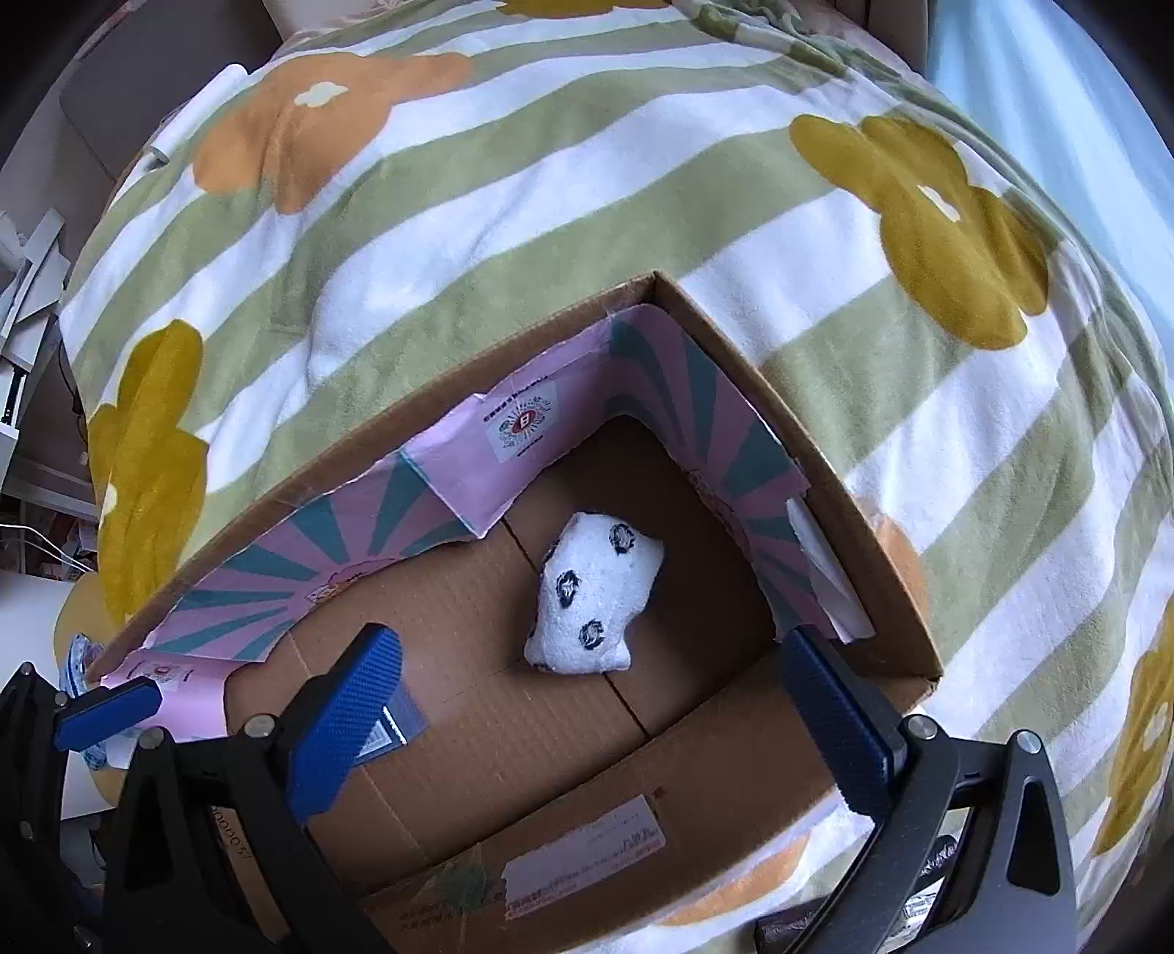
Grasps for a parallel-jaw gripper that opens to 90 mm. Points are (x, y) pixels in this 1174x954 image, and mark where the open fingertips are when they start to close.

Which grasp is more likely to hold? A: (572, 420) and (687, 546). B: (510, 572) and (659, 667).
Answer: B

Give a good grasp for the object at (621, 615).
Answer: [[519, 559], [660, 625]]

